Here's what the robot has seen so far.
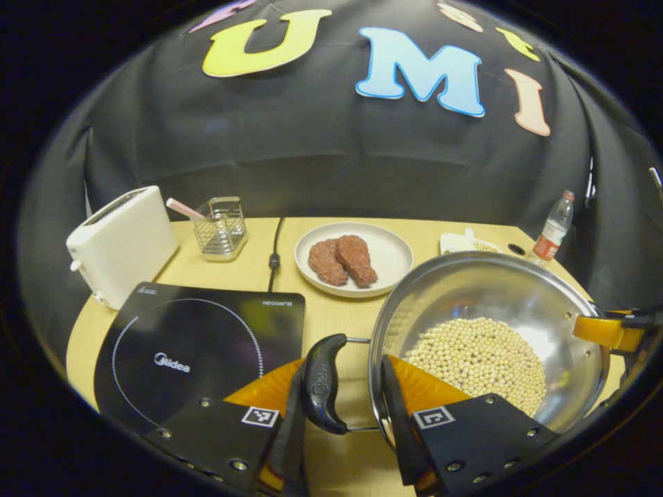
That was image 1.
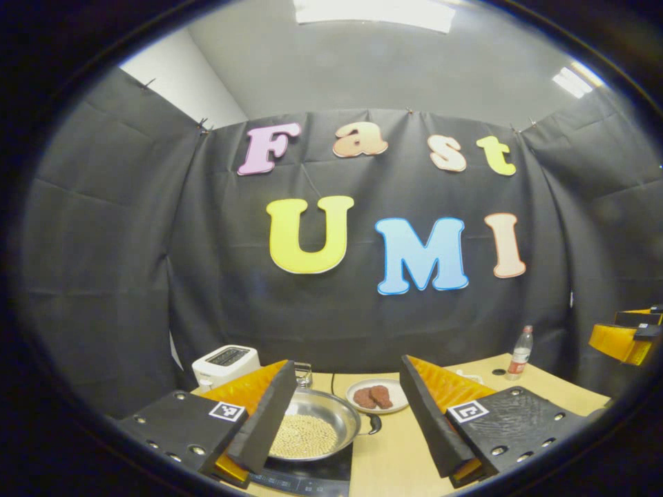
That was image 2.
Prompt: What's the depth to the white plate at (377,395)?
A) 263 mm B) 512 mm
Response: B

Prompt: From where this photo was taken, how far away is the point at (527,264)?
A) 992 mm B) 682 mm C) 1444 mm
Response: B

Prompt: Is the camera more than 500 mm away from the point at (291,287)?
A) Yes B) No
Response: A

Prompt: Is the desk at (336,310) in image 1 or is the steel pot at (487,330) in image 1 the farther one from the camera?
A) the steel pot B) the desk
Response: B

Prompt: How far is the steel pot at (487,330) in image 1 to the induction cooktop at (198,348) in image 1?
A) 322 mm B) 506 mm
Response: A

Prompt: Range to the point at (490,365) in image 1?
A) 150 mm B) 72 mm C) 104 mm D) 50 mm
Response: A

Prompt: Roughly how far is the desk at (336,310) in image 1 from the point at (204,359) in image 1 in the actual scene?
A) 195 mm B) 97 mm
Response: A

